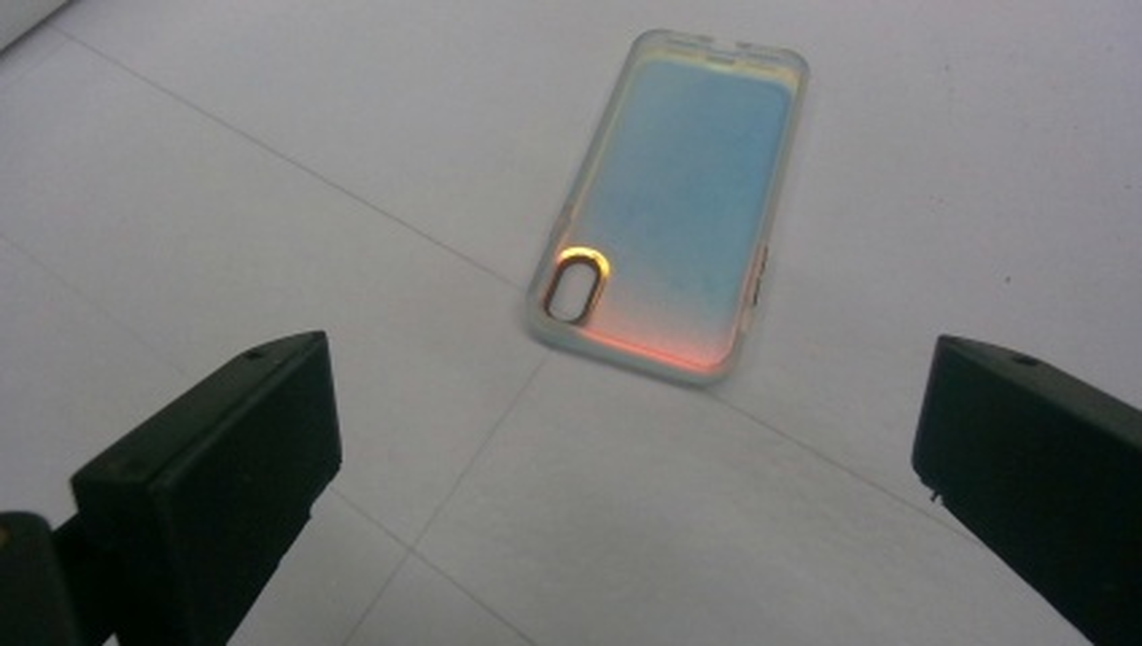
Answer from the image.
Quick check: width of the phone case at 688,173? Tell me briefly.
Roughly 78 mm.
